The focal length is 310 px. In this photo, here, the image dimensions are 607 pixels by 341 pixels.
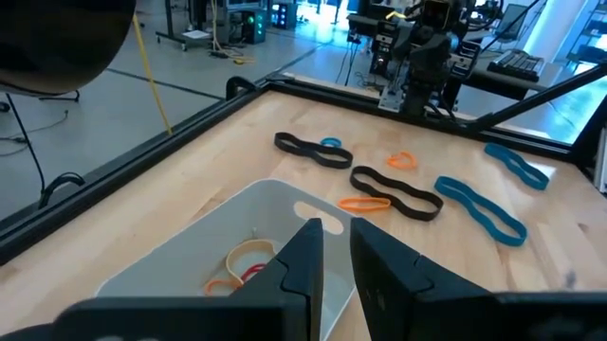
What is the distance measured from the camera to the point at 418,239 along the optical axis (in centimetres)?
39.2

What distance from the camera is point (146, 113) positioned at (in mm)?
2422

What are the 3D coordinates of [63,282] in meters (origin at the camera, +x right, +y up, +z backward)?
(-0.221, -0.099, -0.276)

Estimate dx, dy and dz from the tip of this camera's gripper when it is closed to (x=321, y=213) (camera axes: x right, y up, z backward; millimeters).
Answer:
(10, -33, -289)

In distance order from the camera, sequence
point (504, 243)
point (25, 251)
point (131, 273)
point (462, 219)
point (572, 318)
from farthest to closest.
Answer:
point (462, 219)
point (504, 243)
point (25, 251)
point (131, 273)
point (572, 318)

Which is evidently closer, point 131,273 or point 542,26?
point 131,273

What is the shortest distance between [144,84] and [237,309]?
3380 millimetres

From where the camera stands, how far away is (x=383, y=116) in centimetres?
73.2

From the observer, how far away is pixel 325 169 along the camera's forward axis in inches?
19.84

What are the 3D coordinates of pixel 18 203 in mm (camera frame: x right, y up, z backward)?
(-1373, -141, -1450)

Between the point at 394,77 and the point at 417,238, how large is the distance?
44.4 centimetres

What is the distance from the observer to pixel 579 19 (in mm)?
3291

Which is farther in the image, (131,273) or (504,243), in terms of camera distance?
(504,243)

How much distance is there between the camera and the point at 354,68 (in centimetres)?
390.7

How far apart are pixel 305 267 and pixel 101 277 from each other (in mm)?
300

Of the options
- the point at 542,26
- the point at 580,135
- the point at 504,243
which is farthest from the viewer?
the point at 542,26

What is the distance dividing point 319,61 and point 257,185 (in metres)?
4.12

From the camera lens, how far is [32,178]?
1607 millimetres

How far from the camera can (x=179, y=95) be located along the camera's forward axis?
2816mm

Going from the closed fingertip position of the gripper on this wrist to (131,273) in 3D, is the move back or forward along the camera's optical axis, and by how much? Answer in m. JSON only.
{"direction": "forward", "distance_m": 0.102}

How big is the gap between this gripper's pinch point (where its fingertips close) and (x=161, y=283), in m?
0.19

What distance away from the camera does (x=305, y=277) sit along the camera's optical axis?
0.211ft

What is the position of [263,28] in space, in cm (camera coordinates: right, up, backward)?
(-68.3, 230.7, -486.4)

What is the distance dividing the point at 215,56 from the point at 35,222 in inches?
163.28

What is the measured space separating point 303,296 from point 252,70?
387.6cm

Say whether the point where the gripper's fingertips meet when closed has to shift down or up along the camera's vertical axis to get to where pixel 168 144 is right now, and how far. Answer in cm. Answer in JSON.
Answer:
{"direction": "up", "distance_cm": 6.4}

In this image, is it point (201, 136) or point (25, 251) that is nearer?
point (25, 251)
